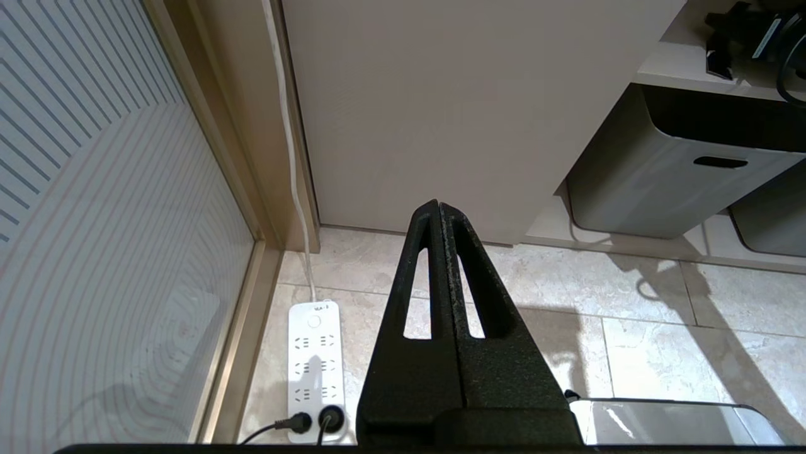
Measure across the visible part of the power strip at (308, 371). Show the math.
Actual size ~ 9.2 cm
Edge pixels: (288, 371), (342, 371)
Size in the image = 342 - 288 = 54 px
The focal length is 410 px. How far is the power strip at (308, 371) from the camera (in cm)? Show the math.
Depth = focal length * actual size / size in the image = 410 * 9.2 / 54 = 69.9 cm
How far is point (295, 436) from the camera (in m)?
0.639
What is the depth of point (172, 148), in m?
0.399
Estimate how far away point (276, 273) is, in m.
0.787
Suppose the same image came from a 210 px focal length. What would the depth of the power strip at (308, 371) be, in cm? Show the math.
Depth = focal length * actual size / size in the image = 210 * 9.2 / 54 = 35.8 cm
